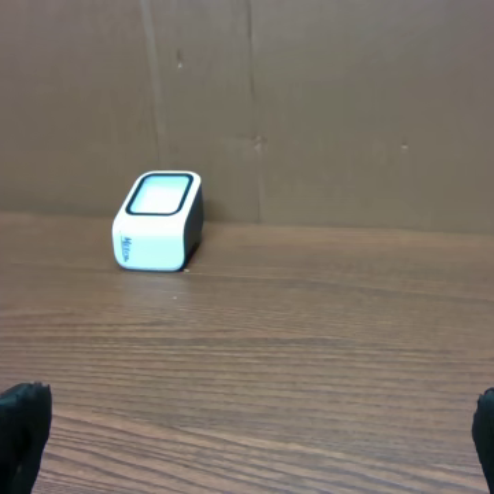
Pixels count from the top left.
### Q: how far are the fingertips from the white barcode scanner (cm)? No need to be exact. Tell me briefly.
That's about 44 centimetres.

